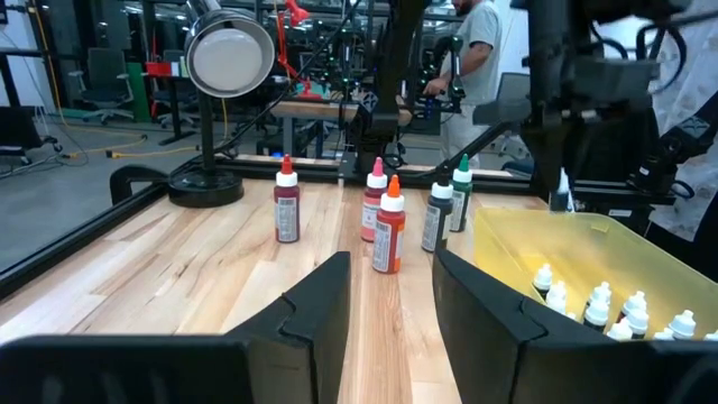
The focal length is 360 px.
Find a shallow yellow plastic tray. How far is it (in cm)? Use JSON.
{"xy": [595, 251], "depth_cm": 48.8}
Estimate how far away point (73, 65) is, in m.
3.631
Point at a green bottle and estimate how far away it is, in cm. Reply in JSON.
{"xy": [462, 174], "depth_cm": 54.6}
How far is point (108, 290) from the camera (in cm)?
38.1
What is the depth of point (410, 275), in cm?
44.8
